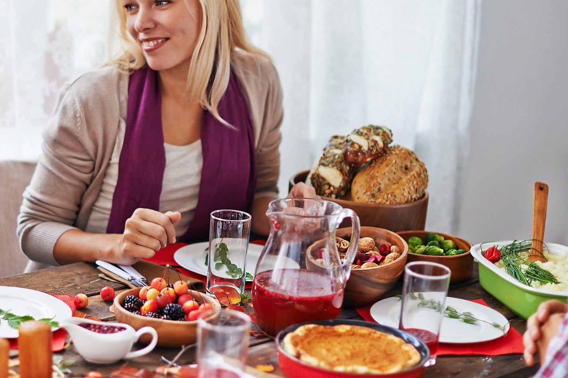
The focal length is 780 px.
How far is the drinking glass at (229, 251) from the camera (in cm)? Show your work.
Opposite edges: (231, 209), (222, 304)
Physical size ≈ 19.2 cm
Size in pixels = √((231 - 222)² + (304 - 209)²) = 95 px
Distance from the camera = focal length · physical size / size in pixels = 780 · 19.2 / 95 = 157.6 cm
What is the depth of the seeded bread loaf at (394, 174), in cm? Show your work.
Opposite edges: (352, 180), (428, 180)
Physical size ≈ 19.5 cm
Size in pixels = 428 - 352 = 76 px
Distance from the camera = focal length · physical size / size in pixels = 780 · 19.5 / 76 = 200.1 cm
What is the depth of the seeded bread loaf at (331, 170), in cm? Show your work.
Opposite edges: (335, 135), (335, 198)
Physical size ≈ 16.5 cm
Size in pixels = 198 - 135 = 63 px
Distance from the camera = focal length · physical size / size in pixels = 780 · 16.5 / 63 = 204.3 cm
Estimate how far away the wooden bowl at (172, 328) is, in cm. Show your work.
Opposite edges: (110, 306), (220, 310)
Physical size ≈ 19.0 cm
Size in pixels = √((220 - 110)² + (310 - 306)²) = 110 px
Distance from the camera = focal length · physical size / size in pixels = 780 · 19.0 / 110 = 134.7 cm
